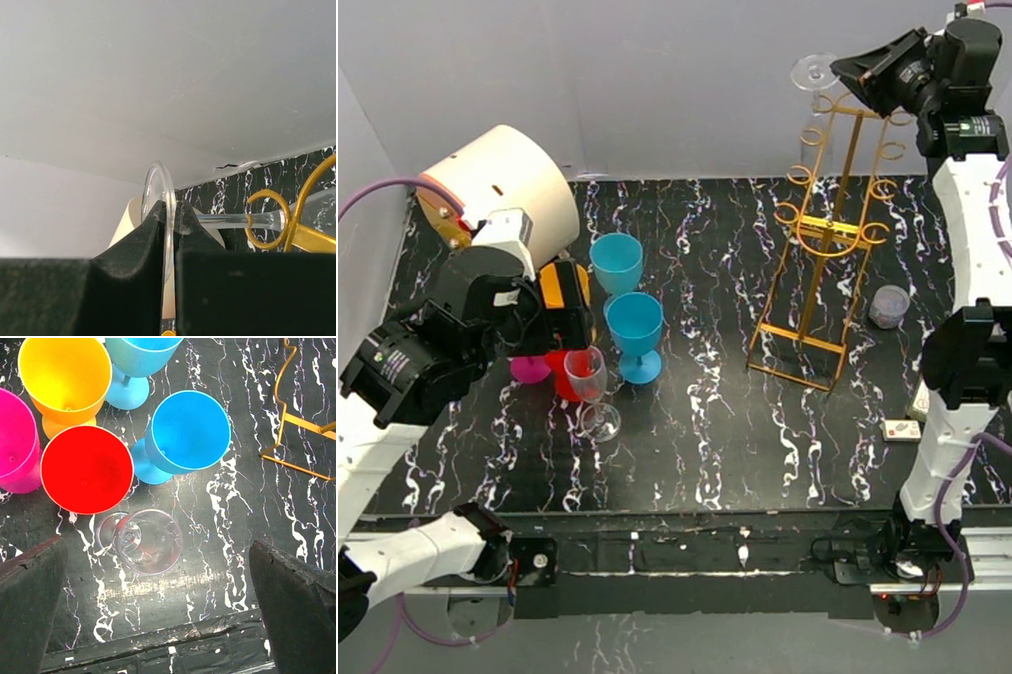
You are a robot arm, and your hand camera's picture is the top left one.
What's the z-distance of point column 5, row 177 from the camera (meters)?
roughly 0.853 meters

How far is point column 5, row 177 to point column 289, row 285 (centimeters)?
roughly 93.9 centimeters

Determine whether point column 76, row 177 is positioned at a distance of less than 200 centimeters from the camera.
yes

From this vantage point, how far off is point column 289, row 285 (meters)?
roughly 0.031 meters

